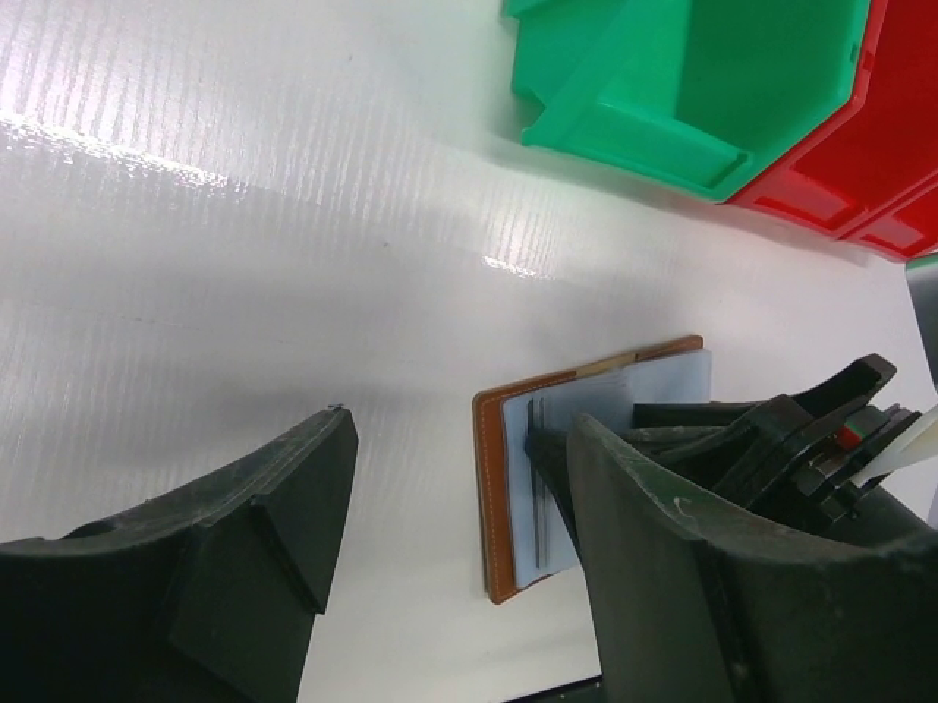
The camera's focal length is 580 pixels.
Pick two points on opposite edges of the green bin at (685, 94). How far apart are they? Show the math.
Real span ≈ 12.4 cm
Opposite edges: (535, 100), (846, 100)
Span in the image = 846 − 535 = 311 px
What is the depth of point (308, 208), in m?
0.19
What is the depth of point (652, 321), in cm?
30.4
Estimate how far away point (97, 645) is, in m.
0.06
